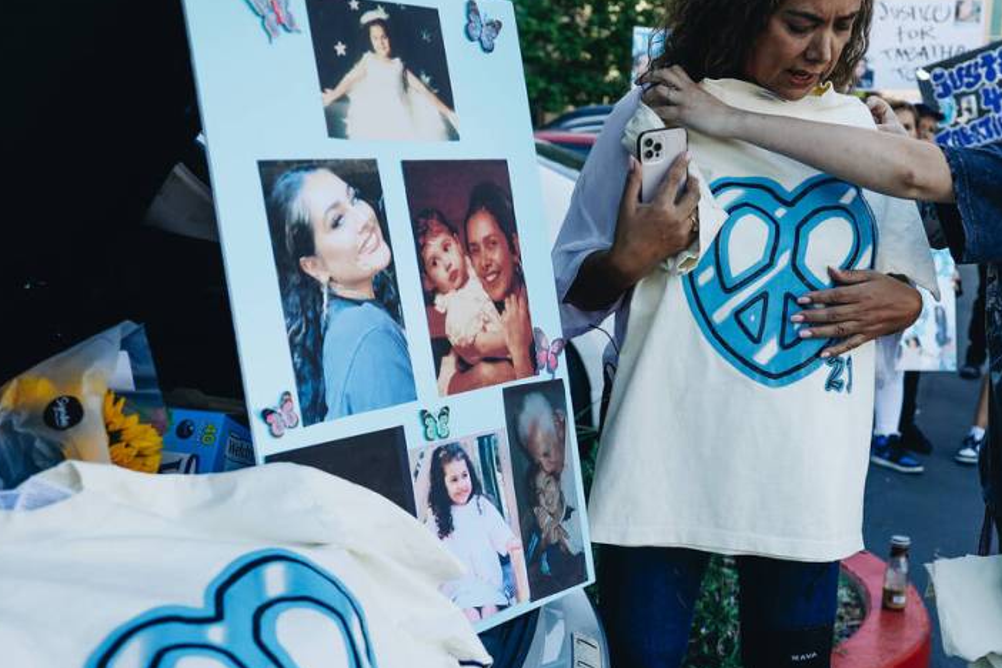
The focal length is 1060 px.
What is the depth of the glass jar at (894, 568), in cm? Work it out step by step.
Opposite edges: (903, 535), (893, 611)
Actual size ≈ 26.6 cm
Size in the image = √((903 - 893)² + (611 - 535)²) = 77 px
Distance = focal length × actual size / size in the image = 1060 × 26.6 / 77 = 366.2 cm
